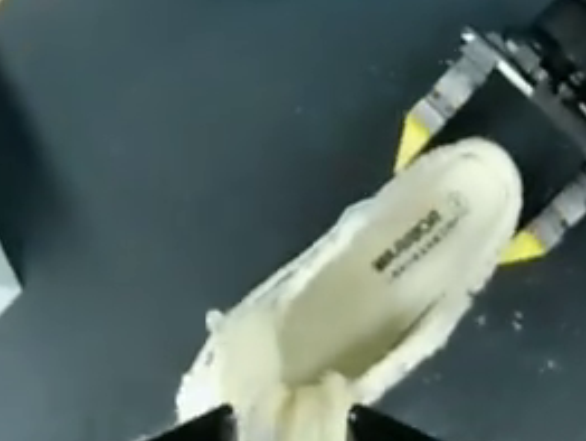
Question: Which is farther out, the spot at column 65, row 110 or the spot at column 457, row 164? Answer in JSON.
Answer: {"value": "spot at column 65, row 110"}

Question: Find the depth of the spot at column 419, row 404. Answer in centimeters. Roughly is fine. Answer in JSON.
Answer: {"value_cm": 28}

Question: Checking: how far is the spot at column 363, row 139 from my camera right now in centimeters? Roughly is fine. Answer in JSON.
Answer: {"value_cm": 33}

